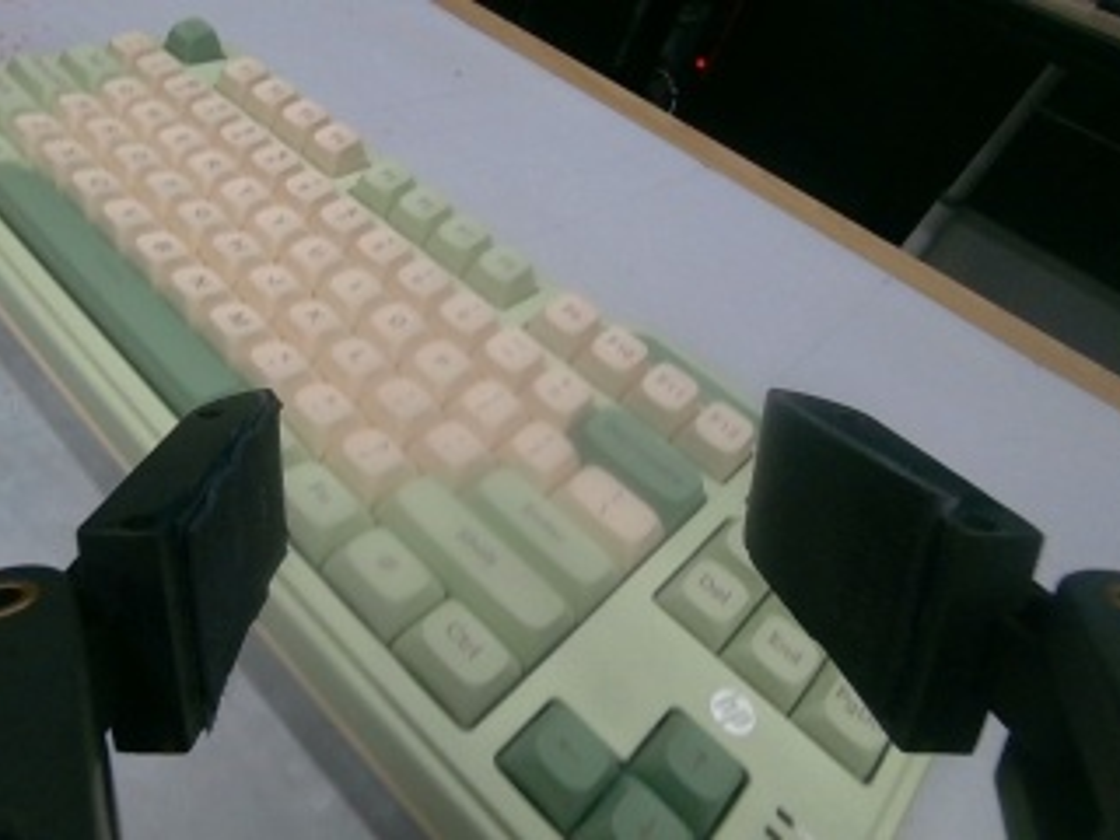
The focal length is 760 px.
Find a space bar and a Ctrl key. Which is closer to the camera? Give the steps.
Space bar: pixel (176, 362), depth: about 19.1 cm
Ctrl key: pixel (467, 670), depth: about 15.2 cm
Compare the depths: 15.2 < 19.1
Closer: Ctrl key
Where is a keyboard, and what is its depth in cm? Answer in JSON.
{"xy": [526, 624], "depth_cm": 16.1}
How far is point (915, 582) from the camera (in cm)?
7.4
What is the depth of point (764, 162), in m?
1.752
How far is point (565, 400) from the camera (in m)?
0.209
